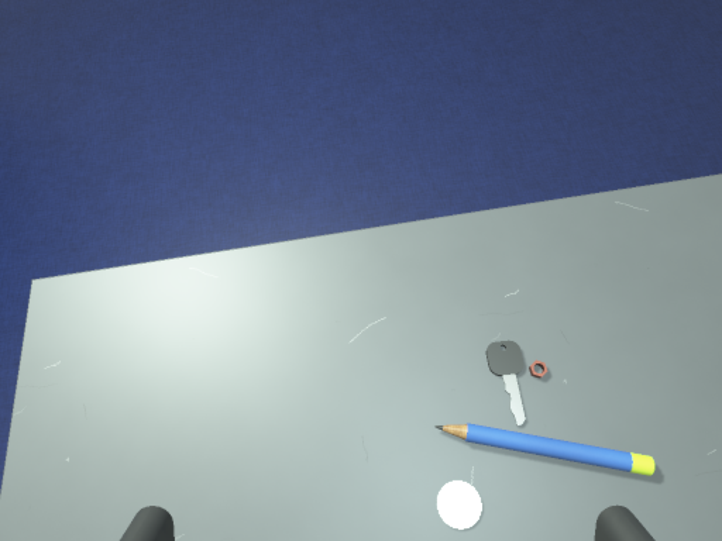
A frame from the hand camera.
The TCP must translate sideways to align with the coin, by 2.1 inches to the right.
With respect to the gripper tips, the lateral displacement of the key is 3.6 inches to the right.
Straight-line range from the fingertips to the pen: 8.0 inches.
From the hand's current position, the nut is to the right.
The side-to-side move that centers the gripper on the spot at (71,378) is 7.8 inches to the left.
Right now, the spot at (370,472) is 7.4 inches from the gripper tips.
